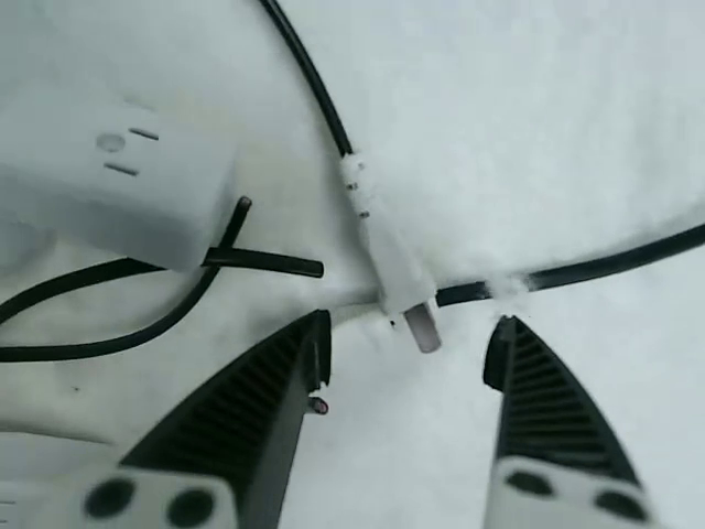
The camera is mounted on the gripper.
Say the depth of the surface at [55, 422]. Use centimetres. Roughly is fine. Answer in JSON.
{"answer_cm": 18}
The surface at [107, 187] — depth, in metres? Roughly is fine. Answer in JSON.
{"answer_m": 0.10}
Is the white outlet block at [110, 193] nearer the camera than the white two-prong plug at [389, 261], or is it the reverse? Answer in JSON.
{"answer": "white outlet block"}
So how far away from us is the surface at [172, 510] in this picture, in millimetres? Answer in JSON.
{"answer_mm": 71}
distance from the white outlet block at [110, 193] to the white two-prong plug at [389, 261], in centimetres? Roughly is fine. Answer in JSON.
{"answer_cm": 7}
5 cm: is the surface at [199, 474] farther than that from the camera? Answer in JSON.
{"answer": true}
